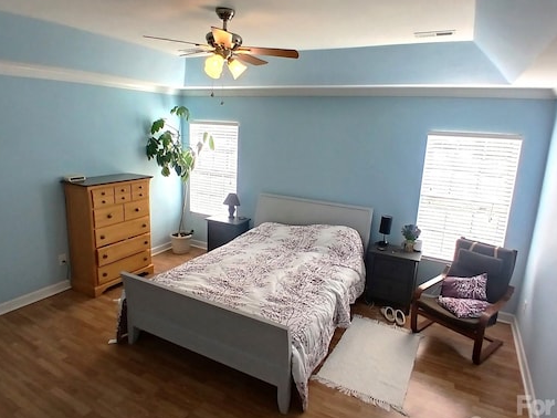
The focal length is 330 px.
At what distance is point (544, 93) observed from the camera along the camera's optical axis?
3.04 meters

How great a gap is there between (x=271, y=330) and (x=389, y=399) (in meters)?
1.10

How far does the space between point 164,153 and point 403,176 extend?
324 centimetres

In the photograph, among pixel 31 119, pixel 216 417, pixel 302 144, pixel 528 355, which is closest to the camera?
pixel 216 417

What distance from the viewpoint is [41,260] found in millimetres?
3616

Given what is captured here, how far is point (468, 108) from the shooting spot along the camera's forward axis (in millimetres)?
3378

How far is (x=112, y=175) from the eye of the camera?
4168 millimetres

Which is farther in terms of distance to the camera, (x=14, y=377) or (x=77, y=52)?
(x=77, y=52)

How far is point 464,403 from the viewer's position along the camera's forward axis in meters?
2.50

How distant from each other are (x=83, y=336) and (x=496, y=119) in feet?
14.8

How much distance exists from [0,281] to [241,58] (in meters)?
3.24

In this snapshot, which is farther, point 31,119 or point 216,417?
point 31,119

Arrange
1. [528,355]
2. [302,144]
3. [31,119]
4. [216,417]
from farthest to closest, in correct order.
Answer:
1. [302,144]
2. [31,119]
3. [528,355]
4. [216,417]

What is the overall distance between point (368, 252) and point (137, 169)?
3292mm

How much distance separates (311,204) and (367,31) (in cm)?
221

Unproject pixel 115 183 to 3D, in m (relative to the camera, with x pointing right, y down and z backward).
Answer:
(-1.89, -0.31, -3.76)

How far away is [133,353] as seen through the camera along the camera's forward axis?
288 centimetres

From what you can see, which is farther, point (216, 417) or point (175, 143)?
point (175, 143)

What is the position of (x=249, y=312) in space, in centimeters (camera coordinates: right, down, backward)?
(-22, 77, -248)

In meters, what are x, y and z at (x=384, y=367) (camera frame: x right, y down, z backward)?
(0.89, 1.33, -2.82)

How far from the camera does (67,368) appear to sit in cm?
266

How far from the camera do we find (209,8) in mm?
2286

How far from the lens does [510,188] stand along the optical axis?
3365mm
